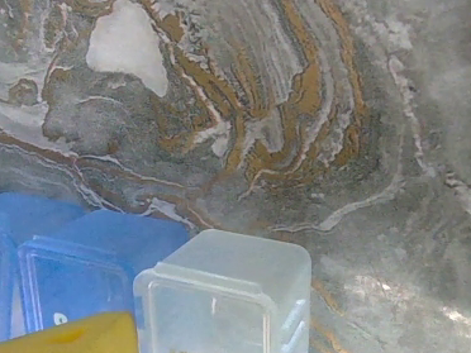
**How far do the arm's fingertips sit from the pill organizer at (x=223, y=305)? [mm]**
20mm away.

